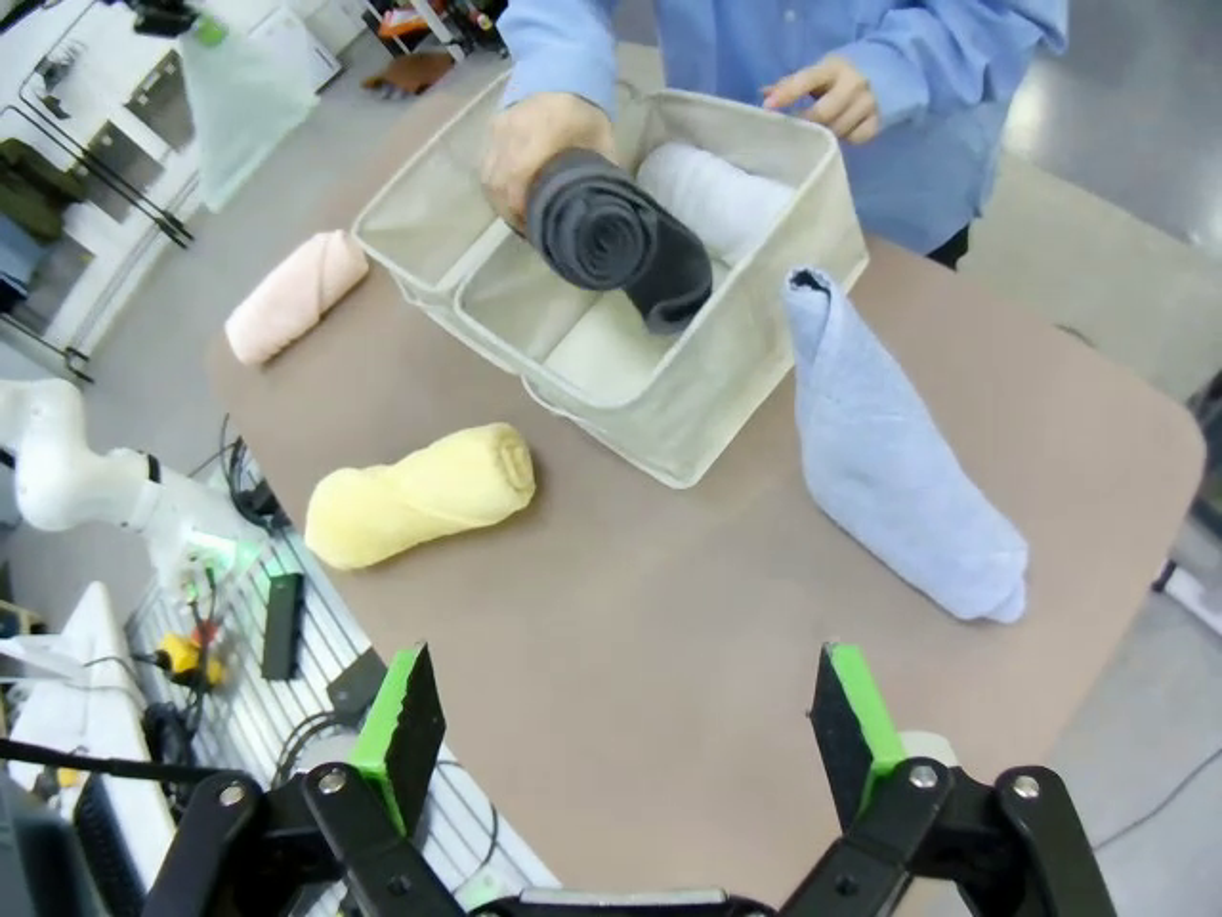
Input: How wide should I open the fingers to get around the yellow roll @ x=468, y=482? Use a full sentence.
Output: For the yellow roll @ x=468, y=482, the width is 78 mm.
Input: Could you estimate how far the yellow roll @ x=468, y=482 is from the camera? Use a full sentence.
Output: Along the camera's viewing axis, the yellow roll @ x=468, y=482 is 565 mm out.
